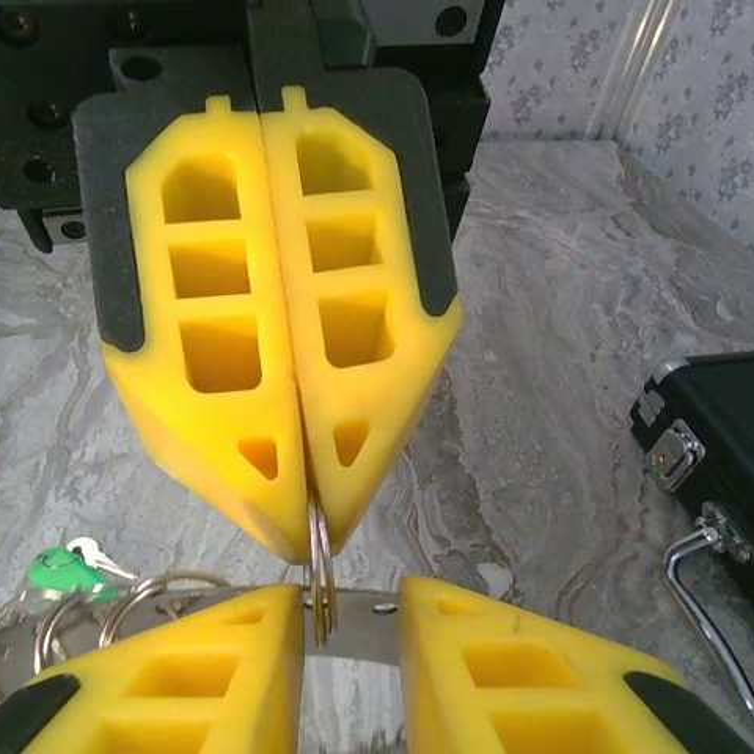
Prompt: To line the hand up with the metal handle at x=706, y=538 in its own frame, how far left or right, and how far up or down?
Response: 19.3 cm right / 14.6 cm down

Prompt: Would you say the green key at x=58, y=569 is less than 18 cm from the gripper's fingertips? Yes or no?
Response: no

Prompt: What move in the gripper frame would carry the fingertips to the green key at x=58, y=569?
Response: 14.1 cm left / 14.1 cm down / 16.1 cm forward

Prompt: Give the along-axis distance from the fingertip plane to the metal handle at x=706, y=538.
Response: 18.9 cm

